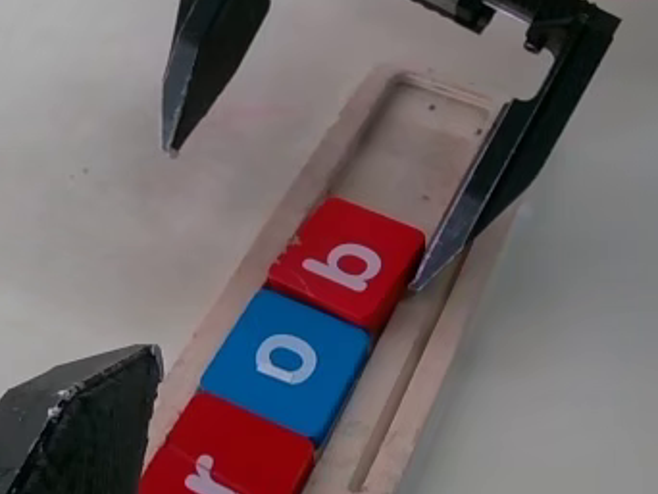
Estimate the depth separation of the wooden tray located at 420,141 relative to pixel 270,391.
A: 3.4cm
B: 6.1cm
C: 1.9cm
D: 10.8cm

B: 6.1cm

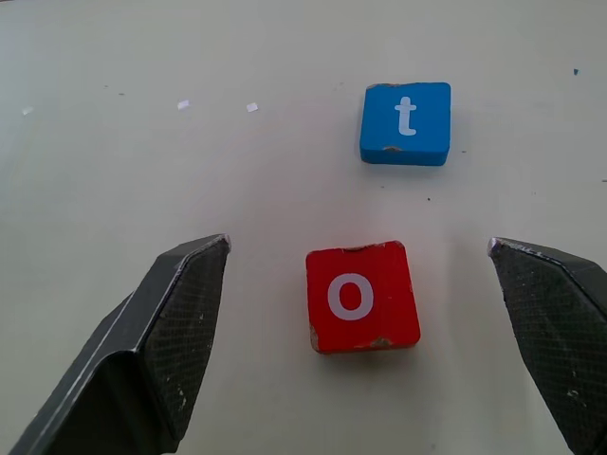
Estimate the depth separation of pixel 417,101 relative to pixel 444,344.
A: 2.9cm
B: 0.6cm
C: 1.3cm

A: 2.9cm

